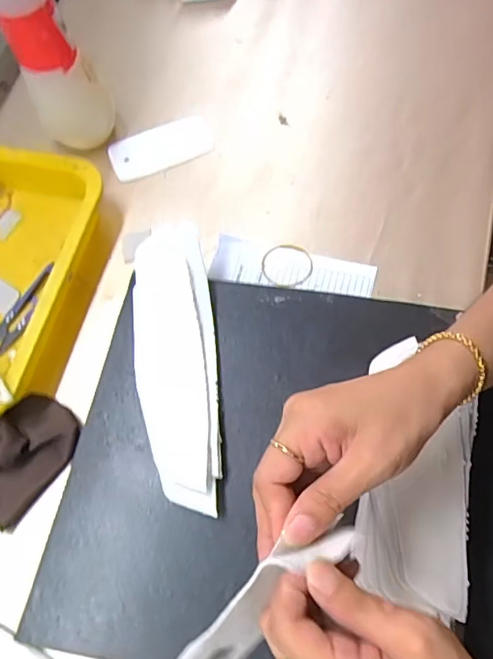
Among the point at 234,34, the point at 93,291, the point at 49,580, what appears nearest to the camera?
the point at 49,580

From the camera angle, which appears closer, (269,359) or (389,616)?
(389,616)

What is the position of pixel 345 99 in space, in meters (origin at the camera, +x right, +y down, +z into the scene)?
(0.108, -0.244, 0.565)

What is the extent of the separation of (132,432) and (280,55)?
1.459 ft

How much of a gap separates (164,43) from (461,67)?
1.088 ft

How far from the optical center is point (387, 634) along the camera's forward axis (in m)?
0.21

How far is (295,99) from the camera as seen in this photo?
1.847 ft

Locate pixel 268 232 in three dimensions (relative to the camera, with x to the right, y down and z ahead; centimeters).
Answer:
(2.3, -9.1, 50.0)

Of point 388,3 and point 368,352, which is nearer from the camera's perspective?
point 368,352

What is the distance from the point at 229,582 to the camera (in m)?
0.35

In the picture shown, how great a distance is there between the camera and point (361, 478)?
23.8cm

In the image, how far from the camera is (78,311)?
48.1cm

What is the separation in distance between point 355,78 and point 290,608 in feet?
1.79

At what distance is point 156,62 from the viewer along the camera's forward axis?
59.1cm

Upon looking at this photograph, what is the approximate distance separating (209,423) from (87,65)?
339 mm

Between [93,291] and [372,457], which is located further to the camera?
[93,291]

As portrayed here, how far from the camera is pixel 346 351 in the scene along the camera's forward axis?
1.393 feet

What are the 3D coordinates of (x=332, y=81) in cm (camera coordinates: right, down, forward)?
(9.6, -26.6, 57.1)

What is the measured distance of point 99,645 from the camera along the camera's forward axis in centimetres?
34.7

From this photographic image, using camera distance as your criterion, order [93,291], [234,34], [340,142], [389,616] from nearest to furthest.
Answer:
[389,616], [93,291], [340,142], [234,34]

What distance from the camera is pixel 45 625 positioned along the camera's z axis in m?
0.35

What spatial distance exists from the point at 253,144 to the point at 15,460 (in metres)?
0.37

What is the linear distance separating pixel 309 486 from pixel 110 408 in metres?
0.22
